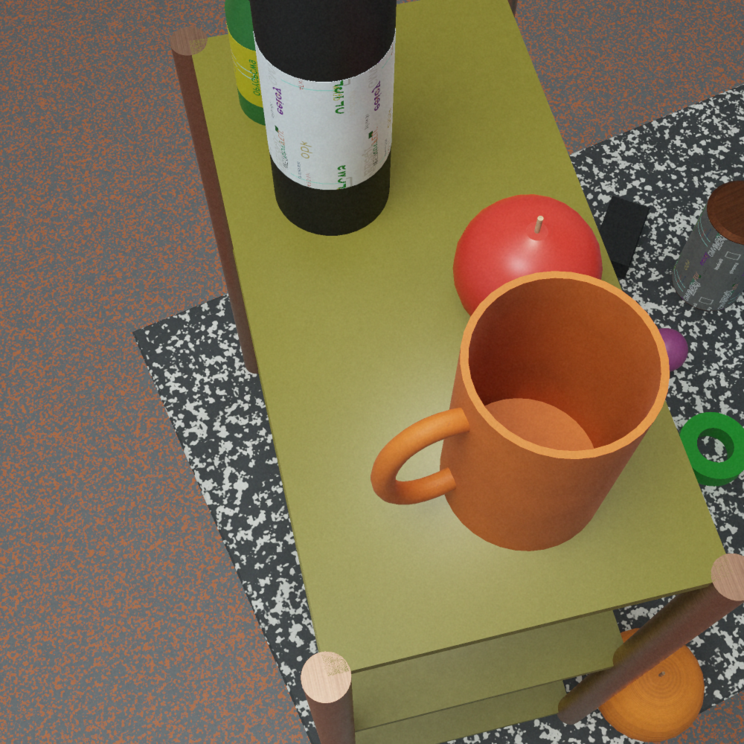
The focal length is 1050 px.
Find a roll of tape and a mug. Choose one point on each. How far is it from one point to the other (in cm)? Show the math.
Roll of tape: at (724, 434), depth ≈ 92.0 cm
Mug: at (547, 393), depth ≈ 48.3 cm
Gap in the image plane ≈ 23.2 cm
Depth gap = 92.0 - 48.3 = 43.7 cm
Distance = √(gap in the image plane² + depth gap²) = √(23.2² + 43.7²) = 49.5 cm
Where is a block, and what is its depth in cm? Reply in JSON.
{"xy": [622, 232], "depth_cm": 99.6}
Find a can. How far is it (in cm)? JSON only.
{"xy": [714, 252], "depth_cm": 90.9}
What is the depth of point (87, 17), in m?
2.259
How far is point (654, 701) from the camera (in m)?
0.764
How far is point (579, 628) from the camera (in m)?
0.652
